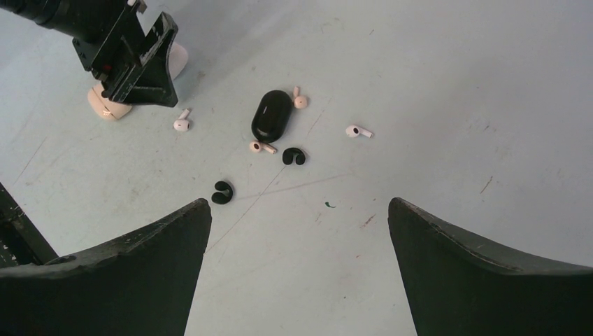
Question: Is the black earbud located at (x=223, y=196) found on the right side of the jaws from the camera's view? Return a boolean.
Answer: False

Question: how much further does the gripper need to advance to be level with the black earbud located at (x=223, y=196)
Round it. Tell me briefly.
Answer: Looks like 11 cm.

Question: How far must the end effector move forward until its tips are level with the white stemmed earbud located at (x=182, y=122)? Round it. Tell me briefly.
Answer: Approx. 19 cm.

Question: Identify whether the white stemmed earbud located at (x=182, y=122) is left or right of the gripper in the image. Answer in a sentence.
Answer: It's left for the white stemmed earbud located at (x=182, y=122).

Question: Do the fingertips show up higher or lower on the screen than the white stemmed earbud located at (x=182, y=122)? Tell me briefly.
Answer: The fingertips are lower in the image.

